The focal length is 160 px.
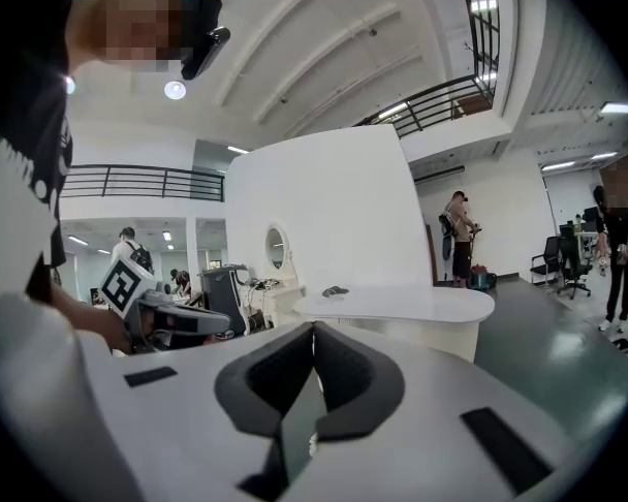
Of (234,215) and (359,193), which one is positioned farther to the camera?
(234,215)

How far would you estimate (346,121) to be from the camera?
4850mm

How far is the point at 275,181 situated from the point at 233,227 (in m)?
1.779

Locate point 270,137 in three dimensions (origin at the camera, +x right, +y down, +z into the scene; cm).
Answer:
(-172.6, -445.4, 518.2)

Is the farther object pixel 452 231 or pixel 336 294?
pixel 452 231

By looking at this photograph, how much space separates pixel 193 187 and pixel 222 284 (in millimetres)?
3083

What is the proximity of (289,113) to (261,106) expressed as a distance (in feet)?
3.359

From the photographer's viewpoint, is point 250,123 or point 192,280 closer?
point 192,280

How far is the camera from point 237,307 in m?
2.219

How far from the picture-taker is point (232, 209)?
10.754 feet

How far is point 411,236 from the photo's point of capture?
3.322ft

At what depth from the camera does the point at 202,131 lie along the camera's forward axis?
3.474 meters

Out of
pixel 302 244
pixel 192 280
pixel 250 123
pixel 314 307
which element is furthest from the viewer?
pixel 250 123

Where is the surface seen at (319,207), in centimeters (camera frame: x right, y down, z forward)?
(5.9, -45.4, 156.8)

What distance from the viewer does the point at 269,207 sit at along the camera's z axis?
87.05 inches

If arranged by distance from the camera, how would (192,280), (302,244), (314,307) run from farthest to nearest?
1. (192,280)
2. (302,244)
3. (314,307)

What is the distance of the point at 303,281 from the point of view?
5.918 feet

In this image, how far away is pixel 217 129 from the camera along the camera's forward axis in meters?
3.770

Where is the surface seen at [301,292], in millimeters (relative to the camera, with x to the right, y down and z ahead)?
(-147, 481, 1754)

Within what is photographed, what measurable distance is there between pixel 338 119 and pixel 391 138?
5.533 m

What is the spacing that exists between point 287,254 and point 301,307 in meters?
1.018

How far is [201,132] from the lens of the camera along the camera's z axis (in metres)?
3.454

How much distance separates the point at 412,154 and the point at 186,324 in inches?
124.35
